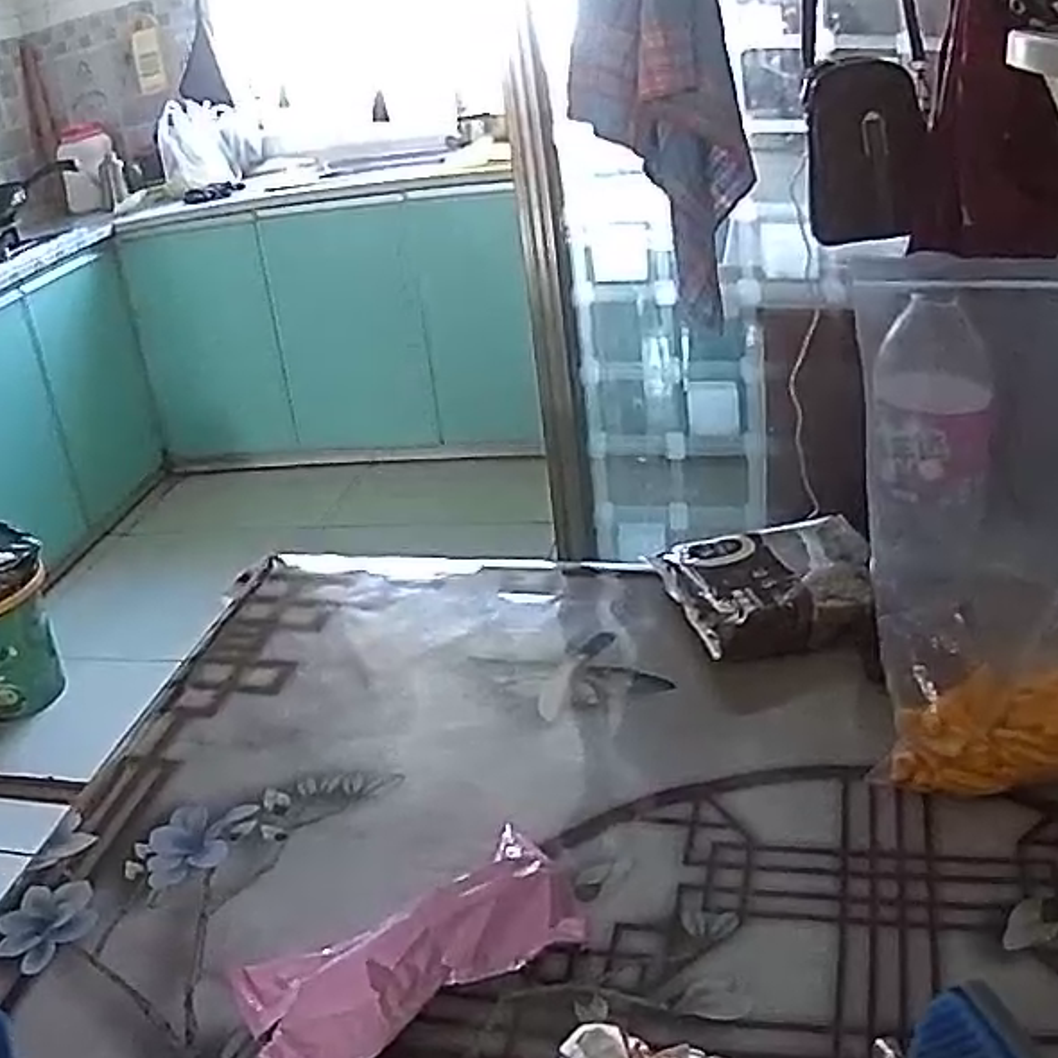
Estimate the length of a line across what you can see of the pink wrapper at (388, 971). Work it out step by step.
Actual span ≈ 14.9 cm
Edge pixels: (264, 1036), (565, 879)
Apparent span = √((565 - 264)² + (1036 - 879)²) = 339 px
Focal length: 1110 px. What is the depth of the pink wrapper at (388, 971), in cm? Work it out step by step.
Distance = focal length × actual span / apparent span = 1110 × 14.9 / 339 = 48.8 cm
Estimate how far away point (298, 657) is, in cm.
72.7
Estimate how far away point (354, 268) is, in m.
2.619
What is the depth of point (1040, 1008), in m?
0.413
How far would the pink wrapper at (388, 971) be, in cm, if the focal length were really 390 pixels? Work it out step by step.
Distance = focal length × actual span / apparent span = 390 × 14.9 / 339 = 17.1 cm
